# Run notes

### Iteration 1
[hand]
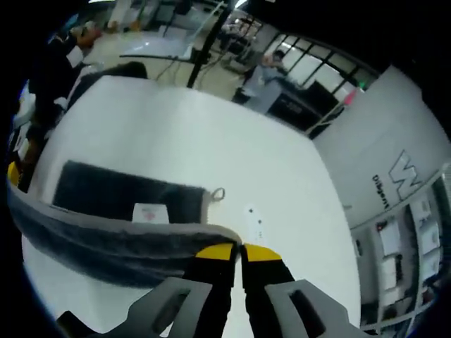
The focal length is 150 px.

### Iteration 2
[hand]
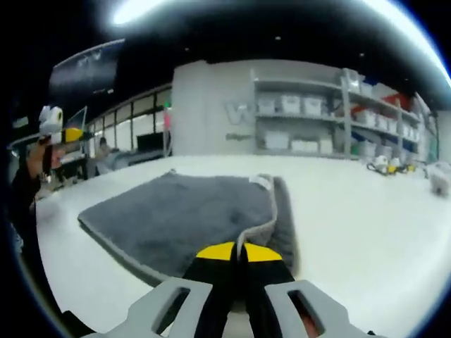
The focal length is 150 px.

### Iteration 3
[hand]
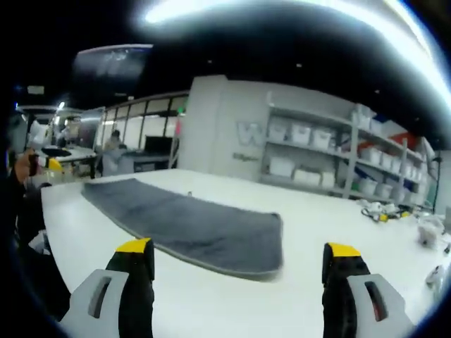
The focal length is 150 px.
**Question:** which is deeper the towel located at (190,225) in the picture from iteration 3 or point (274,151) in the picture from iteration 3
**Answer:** Point (274,151) in the picture from iteration 3.

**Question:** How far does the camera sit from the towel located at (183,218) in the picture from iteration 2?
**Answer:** Roughly 20.7 cm.

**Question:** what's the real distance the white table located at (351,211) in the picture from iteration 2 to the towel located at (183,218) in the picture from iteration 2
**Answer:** Roughly 29.2 cm.

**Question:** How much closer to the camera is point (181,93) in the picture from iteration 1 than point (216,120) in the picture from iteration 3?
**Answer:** 229.8 cm.

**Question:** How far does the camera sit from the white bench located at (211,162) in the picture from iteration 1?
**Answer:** Roughly 35.7 cm.

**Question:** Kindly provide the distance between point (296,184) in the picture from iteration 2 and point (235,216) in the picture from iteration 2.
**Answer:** Roughly 24.9 cm.

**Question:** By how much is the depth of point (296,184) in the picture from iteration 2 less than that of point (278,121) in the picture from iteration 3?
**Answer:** 219.7 cm.

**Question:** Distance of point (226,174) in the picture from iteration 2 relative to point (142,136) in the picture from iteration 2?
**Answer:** Roughly 402.2 cm.

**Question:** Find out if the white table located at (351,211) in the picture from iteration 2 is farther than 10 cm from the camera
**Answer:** Yep.

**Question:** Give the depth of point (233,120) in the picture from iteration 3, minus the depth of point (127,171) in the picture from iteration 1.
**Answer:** 256.0 cm.

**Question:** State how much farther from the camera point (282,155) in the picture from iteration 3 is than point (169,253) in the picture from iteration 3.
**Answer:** Roughly 244.8 cm.

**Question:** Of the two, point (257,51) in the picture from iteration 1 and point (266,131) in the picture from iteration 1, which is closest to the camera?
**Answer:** Point (266,131) in the picture from iteration 1.

